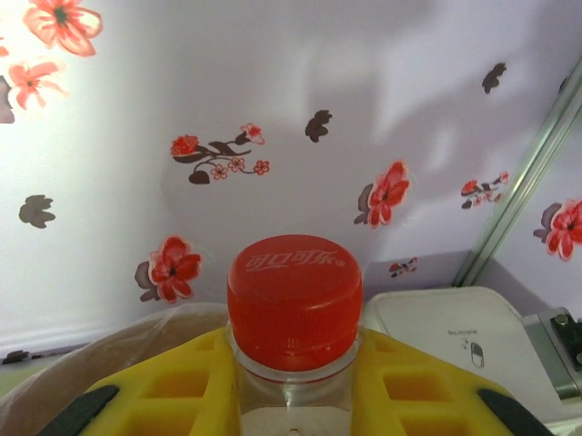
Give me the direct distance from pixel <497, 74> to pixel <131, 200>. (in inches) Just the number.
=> 20.4
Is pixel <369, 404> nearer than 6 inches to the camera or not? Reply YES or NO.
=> YES
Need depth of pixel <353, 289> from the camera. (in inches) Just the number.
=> 2.9
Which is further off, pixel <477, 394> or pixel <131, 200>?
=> pixel <131, 200>
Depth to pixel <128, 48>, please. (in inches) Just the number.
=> 13.1
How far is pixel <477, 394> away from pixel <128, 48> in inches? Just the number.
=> 14.9
